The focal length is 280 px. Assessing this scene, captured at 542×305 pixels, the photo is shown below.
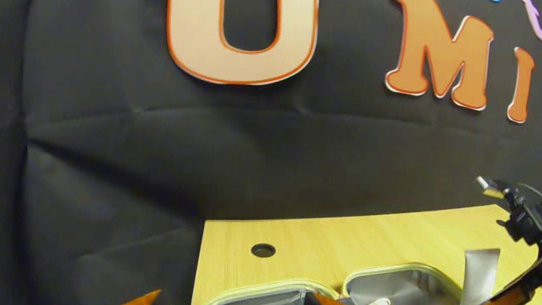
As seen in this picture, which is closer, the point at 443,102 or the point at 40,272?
the point at 40,272

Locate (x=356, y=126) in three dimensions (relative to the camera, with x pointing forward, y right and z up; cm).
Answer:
(61.8, 20.4, 7.3)

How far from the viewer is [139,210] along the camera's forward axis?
0.624 meters

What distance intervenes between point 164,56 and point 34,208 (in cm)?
50.1

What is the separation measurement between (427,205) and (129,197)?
0.927m

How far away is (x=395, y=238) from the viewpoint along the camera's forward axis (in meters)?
0.672

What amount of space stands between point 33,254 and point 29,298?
0.128 meters

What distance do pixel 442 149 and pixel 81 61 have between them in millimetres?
954

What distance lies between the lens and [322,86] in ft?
1.825

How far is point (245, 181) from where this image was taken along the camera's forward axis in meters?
0.664

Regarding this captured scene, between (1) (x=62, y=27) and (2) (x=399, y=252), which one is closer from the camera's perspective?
(1) (x=62, y=27)

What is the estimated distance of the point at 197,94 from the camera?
1.790ft

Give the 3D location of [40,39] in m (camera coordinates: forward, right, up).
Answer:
(0.380, -0.485, 0.318)

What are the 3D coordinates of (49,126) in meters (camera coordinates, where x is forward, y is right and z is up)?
(0.454, -0.488, 0.088)

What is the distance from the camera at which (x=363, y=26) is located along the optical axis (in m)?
0.490

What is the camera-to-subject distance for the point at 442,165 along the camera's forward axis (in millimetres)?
717

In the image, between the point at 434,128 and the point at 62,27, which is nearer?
the point at 62,27

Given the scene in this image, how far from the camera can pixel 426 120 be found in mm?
626

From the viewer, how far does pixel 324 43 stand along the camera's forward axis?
19.94 inches

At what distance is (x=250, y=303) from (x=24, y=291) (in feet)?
1.736

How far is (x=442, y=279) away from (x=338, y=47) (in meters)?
0.561
